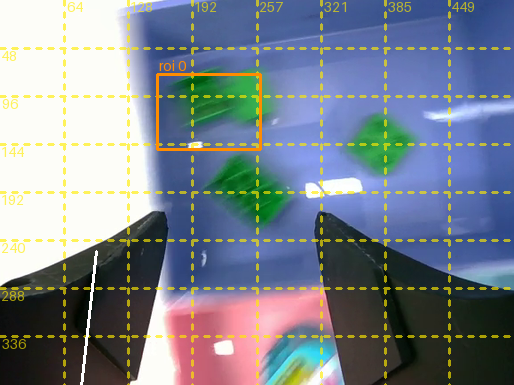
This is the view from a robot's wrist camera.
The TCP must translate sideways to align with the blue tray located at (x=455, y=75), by 6.1 in right.
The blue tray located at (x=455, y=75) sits 9.9 in from the camera.
